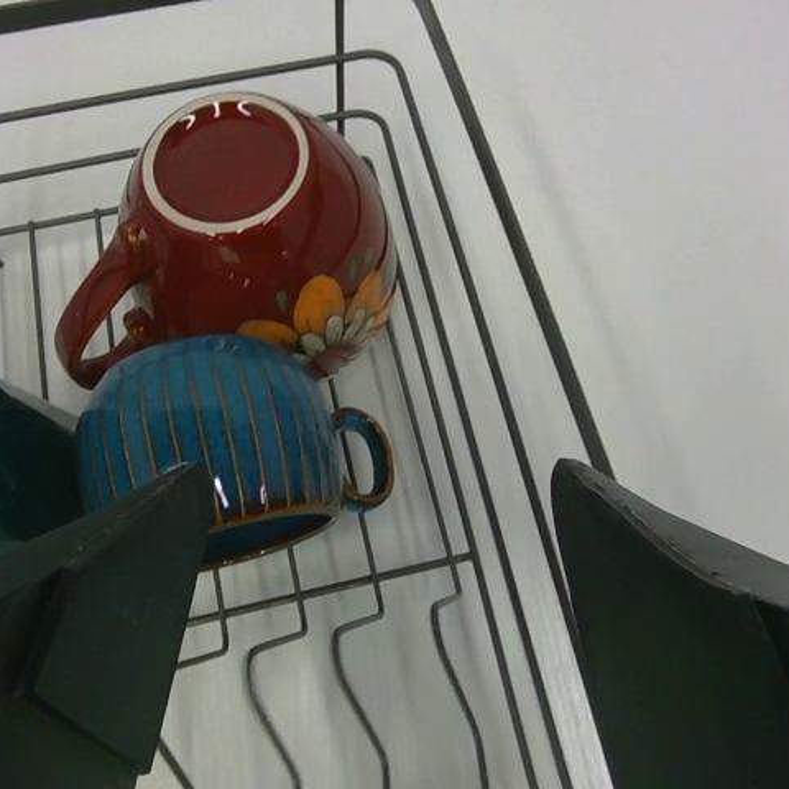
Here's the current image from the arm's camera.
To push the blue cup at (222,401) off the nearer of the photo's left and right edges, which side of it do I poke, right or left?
right

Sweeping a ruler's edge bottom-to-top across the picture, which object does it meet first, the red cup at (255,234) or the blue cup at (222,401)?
the blue cup

